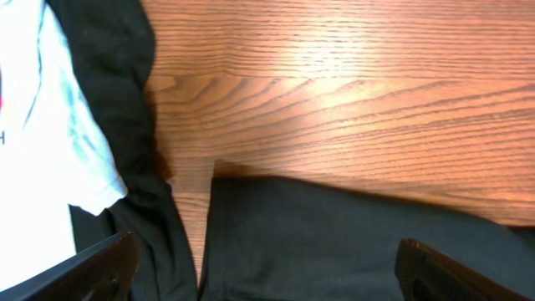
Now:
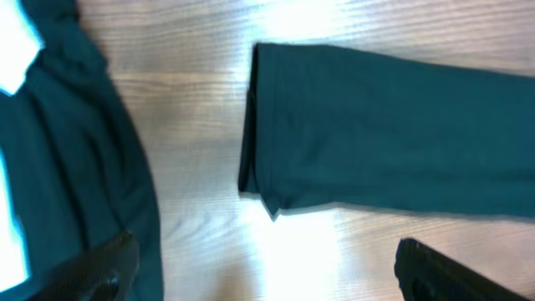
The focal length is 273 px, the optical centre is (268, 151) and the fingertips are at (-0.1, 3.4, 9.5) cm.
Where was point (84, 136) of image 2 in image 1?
[144, 245]
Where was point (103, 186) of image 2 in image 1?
[155, 281]
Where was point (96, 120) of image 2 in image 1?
[156, 234]
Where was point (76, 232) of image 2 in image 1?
out of view
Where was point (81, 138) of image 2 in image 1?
[142, 245]
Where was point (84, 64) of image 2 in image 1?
[154, 194]
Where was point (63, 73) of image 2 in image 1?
[137, 202]
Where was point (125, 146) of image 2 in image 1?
[177, 250]
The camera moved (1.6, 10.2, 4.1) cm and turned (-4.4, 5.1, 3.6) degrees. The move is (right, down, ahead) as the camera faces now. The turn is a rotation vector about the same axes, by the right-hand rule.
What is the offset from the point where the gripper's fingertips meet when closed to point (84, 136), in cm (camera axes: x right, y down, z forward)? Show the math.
In image 1: (144, 245)
Lens distortion: small
Without the rotation = (144, 245) rotated by (4.4, -5.1, -3.6) degrees = (123, 234)
Disparity in y = 234 - 136 = 98 px
Pixels from centre = 234 - 151 = 83 px
Depth = (focal length × move down - pixels from centre × move ahead) / disparity = (273 × 10.2 - 83 × 4.1) / 98 = (2784.6 - 340.3) / 98 = 2444.3 / 98 = 24.9 cm
Right of the camera ≈ -17.1 cm
Down from the camera ≈ -1.4 cm
From the fingertips = (right, down, depth) - fingertips = (-17.1, -1.4, 24.9) - (-0.1, 3.4, 9.5) = (-17.0, -4.8, 15.4) cm
Is that point where the fingertips would close? no
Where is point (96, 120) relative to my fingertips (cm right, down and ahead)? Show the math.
In image 1: (156, 234)
Lens distortion: small
Without the rotation = (156, 234) rotated by (4.4, -5.1, -3.6) degrees = (134, 222)
Disparity in y = 222 - 120 = 102 px
Pixels from centre = 222 - 151 = 71 px
Depth = (focal length × move down - pixels from centre × move ahead) / disparity = (273 × 10.2 - 71 × 4.1) / 102 = (2784.6 - 291.1) / 102 = 2493.5 / 102 = 24.4 cm
Right of the camera ≈ -15.6 cm
Down from the camera ≈ -2.8 cm
From the fingertips = (right, down, depth) - fingertips = (-15.6, -2.8, 24.4) - (-0.1, 3.4, 9.5) = (-15.5, -6.2, 14.9) cm
Is that point where the fingertips would close? no
